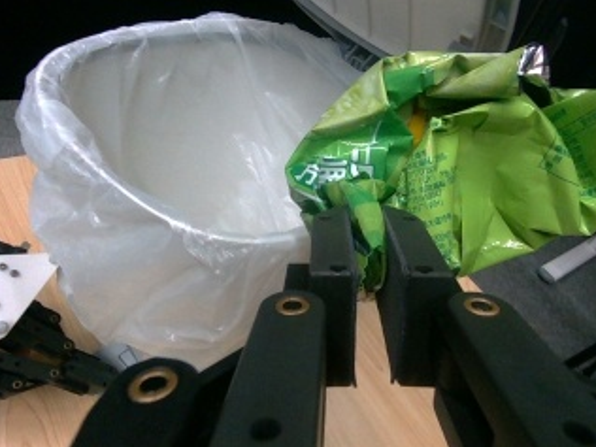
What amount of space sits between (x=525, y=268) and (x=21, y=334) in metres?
1.600

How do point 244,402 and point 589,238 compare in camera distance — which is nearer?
point 244,402

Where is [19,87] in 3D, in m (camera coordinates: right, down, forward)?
(-0.825, -0.404, 1.262)

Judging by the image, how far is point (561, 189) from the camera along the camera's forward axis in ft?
0.352

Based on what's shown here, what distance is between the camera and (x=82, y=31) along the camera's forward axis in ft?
4.001

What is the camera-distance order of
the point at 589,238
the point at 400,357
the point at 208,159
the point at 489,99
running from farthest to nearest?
1. the point at 589,238
2. the point at 208,159
3. the point at 489,99
4. the point at 400,357

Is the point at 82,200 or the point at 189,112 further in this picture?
the point at 189,112

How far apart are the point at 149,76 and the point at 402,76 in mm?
207

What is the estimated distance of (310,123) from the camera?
12.95 inches

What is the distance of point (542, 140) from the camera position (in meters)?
0.110

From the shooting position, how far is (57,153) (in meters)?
0.177

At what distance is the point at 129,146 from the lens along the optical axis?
292 mm

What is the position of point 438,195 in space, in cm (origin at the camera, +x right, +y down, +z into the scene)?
(4.1, -0.8, 11.8)

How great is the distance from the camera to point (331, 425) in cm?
35.9

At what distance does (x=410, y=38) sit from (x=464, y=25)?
0.049 meters

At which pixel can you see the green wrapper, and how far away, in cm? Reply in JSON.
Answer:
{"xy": [478, 159], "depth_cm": 12.1}

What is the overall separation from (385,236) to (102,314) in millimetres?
180

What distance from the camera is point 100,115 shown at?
0.255 meters
